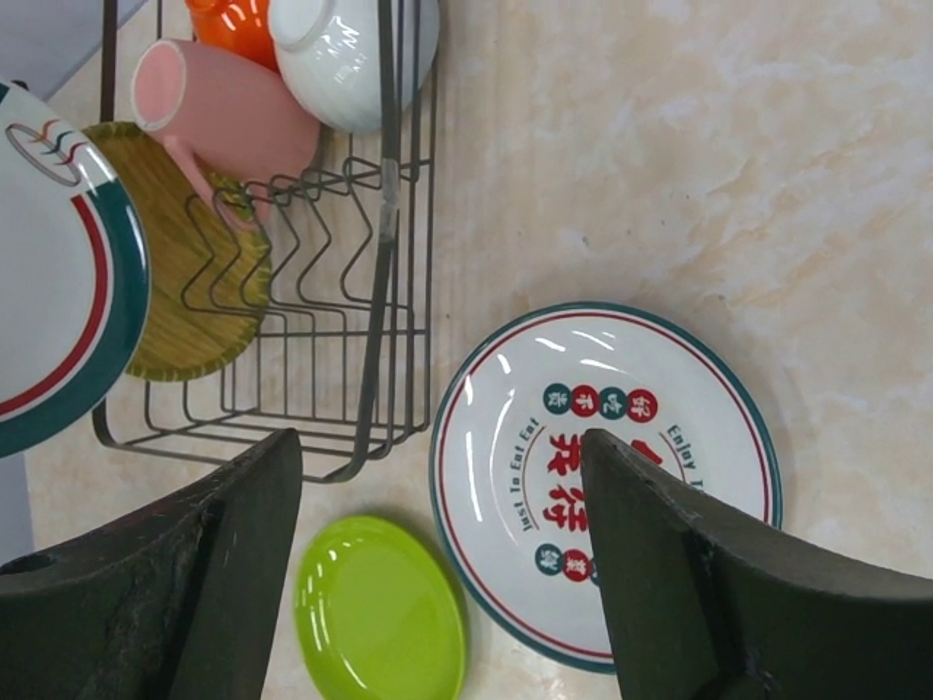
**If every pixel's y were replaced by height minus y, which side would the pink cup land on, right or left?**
Left

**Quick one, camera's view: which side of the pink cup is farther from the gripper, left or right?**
Left

